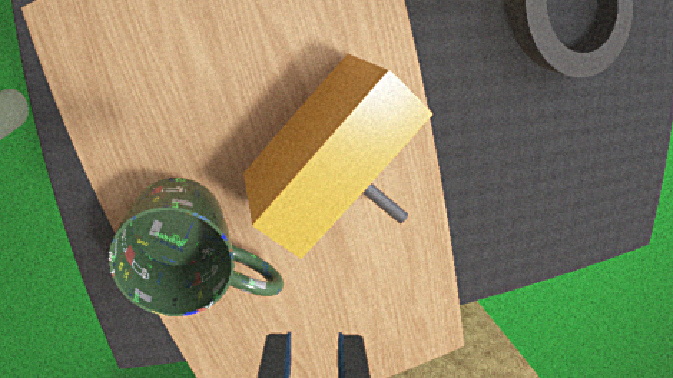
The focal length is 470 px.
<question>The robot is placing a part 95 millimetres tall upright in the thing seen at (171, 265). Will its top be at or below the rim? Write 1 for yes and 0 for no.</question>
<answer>0</answer>
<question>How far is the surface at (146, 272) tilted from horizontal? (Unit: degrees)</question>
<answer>85</answer>
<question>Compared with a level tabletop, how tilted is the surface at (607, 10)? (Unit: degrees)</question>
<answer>90</answer>
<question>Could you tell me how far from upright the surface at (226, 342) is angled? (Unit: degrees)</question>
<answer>90</answer>
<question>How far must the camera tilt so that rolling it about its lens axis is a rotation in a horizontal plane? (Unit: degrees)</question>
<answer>26</answer>
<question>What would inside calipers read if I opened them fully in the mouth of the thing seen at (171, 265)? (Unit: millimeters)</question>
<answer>70</answer>
